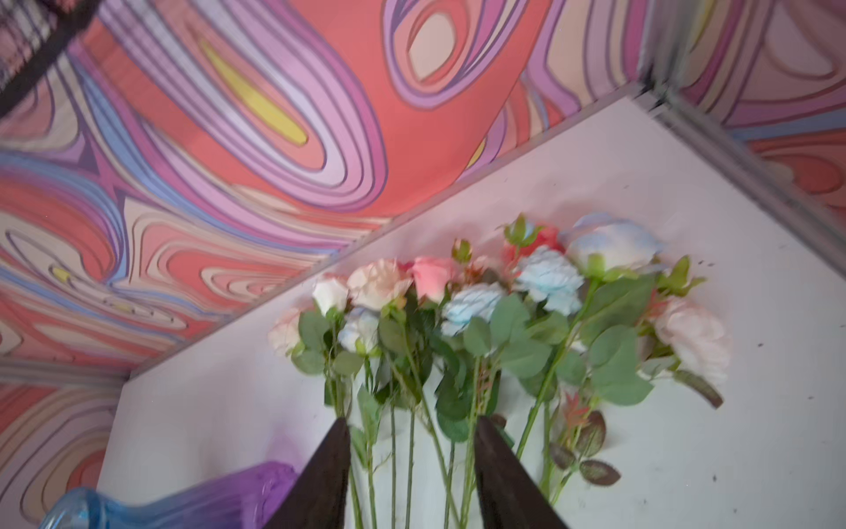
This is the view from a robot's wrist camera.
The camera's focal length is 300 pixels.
**Robot, how far forward along the gripper's pointing direction is the white flower at (377,283) from your fingertips?
A. 12.1 centimeters
B. 23.8 centimeters
C. 33.3 centimeters
D. 17.0 centimeters**
B

**Robot self-check: advance 10 centimeters in gripper direction; still short of the green stem at (595,281)?
A. No
B. Yes**
B

**What depth would a depth sensor at the camera report for the light blue blossom at (474,302)?
A. 16.6 centimeters
B. 28.0 centimeters
C. 9.9 centimeters**
B

**Looking down from my wrist, is the light blue blossom at (474,302) off to my left?
A. Yes
B. No**
B

**Is the white flower at (377,283) left or right of the robot hand?
A. left
B. right**
A

